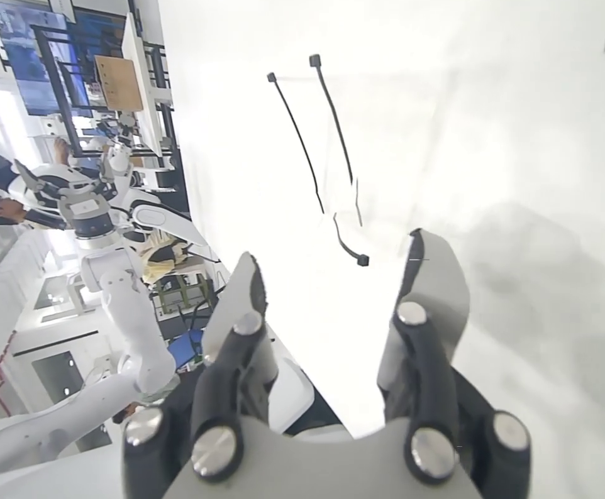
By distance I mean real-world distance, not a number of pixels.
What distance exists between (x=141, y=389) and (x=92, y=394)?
0.088m

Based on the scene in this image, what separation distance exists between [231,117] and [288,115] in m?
0.166

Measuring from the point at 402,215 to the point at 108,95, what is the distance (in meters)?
2.095

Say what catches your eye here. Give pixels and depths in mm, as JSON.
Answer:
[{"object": "white table", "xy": [367, 36], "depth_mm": 149}]

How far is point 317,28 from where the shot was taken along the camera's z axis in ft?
0.606

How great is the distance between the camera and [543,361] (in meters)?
0.096

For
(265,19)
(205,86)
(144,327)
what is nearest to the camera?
(265,19)

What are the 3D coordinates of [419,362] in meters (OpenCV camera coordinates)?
(0.031, 0.029, 0.068)

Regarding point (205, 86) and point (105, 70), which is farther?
point (105, 70)

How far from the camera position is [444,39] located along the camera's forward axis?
0.111 m

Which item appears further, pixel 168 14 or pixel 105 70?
pixel 105 70

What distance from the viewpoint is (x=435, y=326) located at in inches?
3.07

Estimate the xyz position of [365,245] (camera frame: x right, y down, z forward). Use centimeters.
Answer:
(4.5, -0.3, 18.8)

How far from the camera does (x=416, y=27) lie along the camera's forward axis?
12.2 centimetres

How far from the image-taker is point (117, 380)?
736 mm

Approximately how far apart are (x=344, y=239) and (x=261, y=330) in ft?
0.444

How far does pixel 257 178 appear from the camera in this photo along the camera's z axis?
360mm

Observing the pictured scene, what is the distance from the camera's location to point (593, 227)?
0.250 feet
